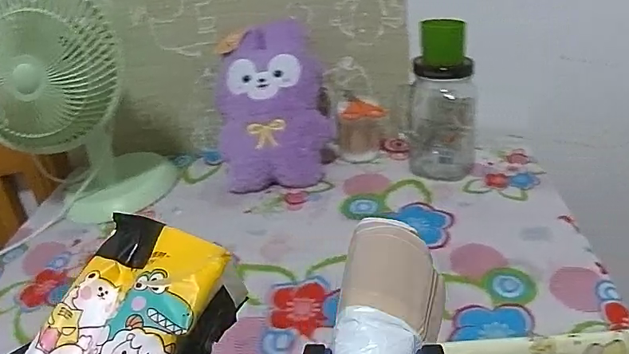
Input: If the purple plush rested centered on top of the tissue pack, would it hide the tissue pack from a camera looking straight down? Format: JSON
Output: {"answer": "yes"}
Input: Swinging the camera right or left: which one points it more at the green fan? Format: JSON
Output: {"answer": "left"}
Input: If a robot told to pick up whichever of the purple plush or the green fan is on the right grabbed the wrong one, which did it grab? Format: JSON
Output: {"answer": "the green fan"}
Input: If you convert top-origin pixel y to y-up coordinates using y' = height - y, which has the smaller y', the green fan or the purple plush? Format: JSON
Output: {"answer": "the purple plush"}
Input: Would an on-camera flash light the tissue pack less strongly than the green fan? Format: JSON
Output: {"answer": "no"}
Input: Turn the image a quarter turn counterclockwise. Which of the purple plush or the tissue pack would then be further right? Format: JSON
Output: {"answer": "the tissue pack"}
